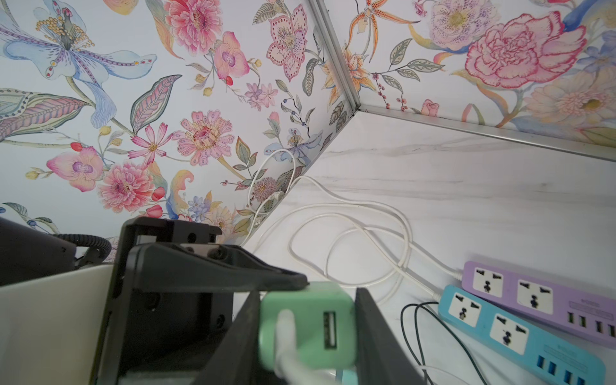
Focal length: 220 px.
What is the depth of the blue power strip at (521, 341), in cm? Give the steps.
True size ≈ 5.1 cm
Edge pixels: (512, 360), (530, 324)
Size in pixels = sqrt((530 - 512)^2 + (360 - 324)^2) = 40 px
Depth = focal length * true size / size in pixels = 220 * 5.1 / 40 = 28.1 cm
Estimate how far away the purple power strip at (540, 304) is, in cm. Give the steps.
True size ≈ 5.1 cm
Edge pixels: (536, 318), (548, 282)
Size in pixels = sqrt((548 - 536)^2 + (318 - 282)^2) = 38 px
Depth = focal length * true size / size in pixels = 220 * 5.1 / 38 = 29.5 cm
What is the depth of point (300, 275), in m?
0.107
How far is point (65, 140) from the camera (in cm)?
43.8
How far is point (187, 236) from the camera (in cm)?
13.4
